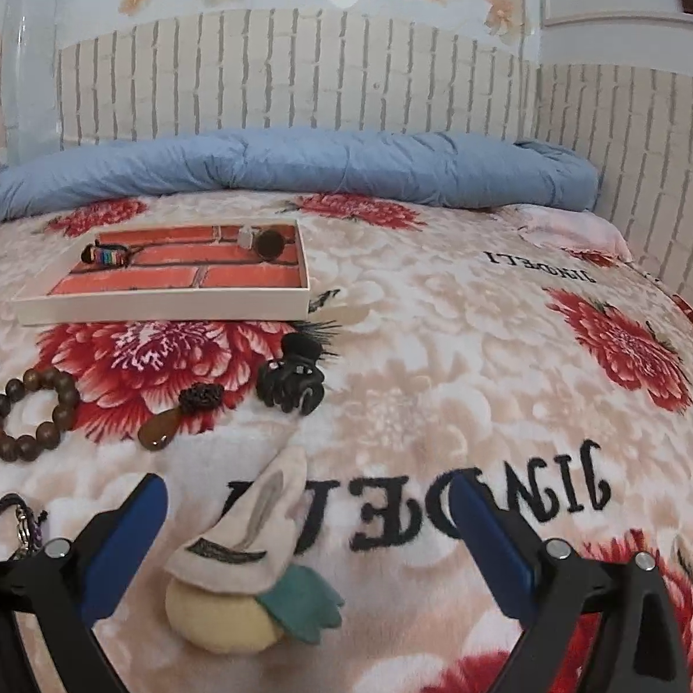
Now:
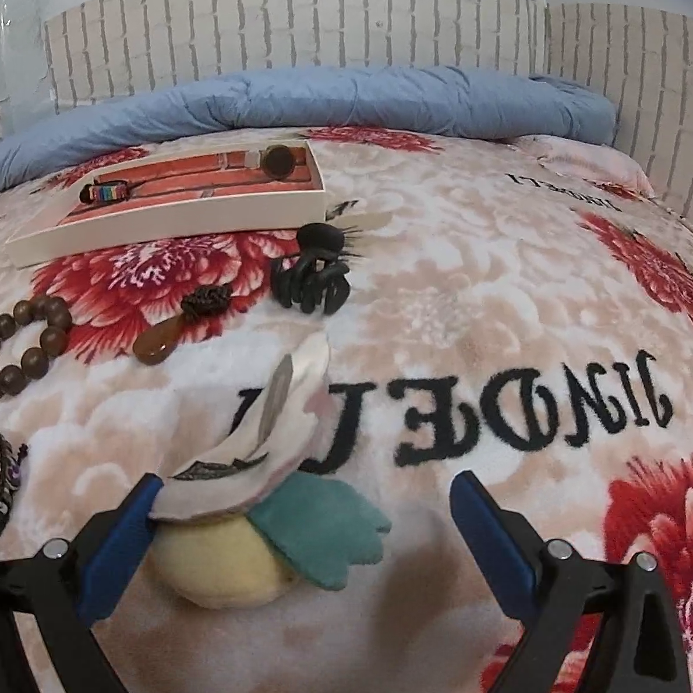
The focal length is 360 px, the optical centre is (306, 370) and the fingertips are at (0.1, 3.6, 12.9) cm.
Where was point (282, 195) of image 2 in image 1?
[269, 291]
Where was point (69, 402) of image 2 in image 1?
[82, 478]
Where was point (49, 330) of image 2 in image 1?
[60, 407]
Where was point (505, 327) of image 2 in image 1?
[456, 430]
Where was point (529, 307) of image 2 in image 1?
[483, 407]
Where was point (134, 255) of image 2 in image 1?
[134, 336]
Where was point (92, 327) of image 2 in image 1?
[99, 407]
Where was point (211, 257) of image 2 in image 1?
[204, 347]
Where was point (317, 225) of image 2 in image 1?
[299, 326]
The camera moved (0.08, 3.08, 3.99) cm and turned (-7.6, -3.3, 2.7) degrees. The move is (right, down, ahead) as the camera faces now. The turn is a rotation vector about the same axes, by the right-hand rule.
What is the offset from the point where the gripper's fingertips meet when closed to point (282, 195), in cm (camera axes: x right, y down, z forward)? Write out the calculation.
In image 1: (269, 291)
Lens distortion: too large to triangulate
Depth by eye ≈ 26.5 cm
Right of the camera ≈ -1.9 cm
Down from the camera ≈ -14.1 cm
Offset = (right, down, depth) - fingertips = (-1.9, -14.1, 26.5) - (0.1, 3.6, 12.9) = (-2.0, -17.7, 13.6) cm
Is that point where the fingertips would close? no
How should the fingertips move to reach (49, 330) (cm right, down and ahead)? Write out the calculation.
In image 1: (60, 407)
Lens distortion: too large to triangulate
Depth by eye ≈ 18.5 cm
Right of the camera ≈ -16.4 cm
Down from the camera ≈ -2.6 cm
Offset = (right, down, depth) - fingertips = (-16.4, -2.6, 18.5) - (0.1, 3.6, 12.9) = (-16.5, -6.2, 5.6) cm
Is that point where the fingertips would close? no
